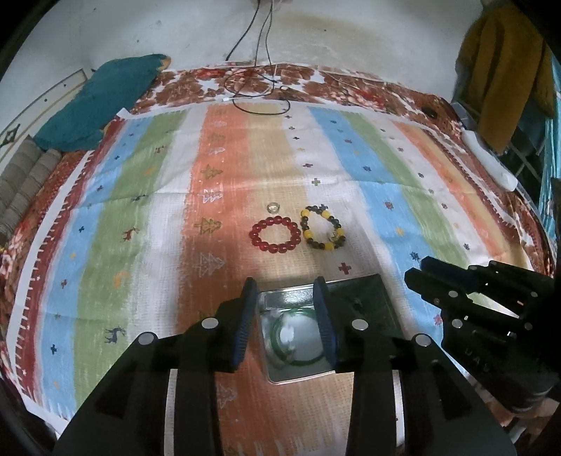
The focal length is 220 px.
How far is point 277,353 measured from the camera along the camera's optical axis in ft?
0.72

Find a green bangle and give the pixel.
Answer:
(298, 359)

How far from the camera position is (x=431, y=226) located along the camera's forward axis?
1.241 feet

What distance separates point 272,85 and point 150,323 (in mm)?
852

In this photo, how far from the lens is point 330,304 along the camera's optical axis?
9.2cm

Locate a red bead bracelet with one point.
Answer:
[275,233]

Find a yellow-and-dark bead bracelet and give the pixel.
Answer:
[324,232]

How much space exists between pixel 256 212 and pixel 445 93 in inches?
57.60

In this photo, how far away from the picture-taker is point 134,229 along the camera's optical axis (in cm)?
29.3

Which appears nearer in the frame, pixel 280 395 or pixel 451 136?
pixel 280 395

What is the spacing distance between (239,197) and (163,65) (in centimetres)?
92.2

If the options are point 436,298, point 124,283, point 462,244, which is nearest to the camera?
point 436,298

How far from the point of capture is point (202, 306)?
9.34 inches

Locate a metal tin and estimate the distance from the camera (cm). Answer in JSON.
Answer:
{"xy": [357, 291], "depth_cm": 23.1}

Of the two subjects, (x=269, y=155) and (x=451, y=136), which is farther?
(x=451, y=136)

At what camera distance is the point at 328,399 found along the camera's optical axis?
0.609 feet

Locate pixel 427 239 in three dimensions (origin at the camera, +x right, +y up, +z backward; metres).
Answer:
(0.283, -0.016, -0.357)

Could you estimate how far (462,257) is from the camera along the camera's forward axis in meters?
0.34

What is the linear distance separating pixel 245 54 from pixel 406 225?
3.183 feet

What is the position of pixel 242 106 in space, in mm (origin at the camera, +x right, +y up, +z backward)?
(-129, 390, -583)

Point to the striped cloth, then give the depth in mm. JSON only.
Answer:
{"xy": [105, 224], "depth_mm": 290}

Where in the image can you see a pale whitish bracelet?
(287, 333)

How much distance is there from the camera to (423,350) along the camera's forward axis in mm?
56
